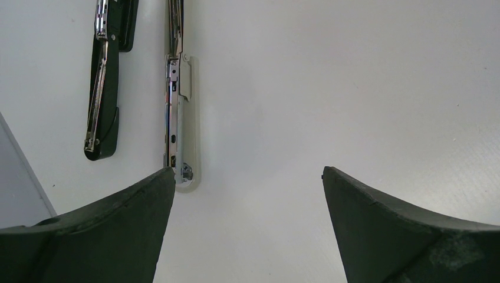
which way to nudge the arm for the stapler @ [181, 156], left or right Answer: left
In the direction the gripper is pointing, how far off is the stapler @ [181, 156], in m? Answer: 0.080
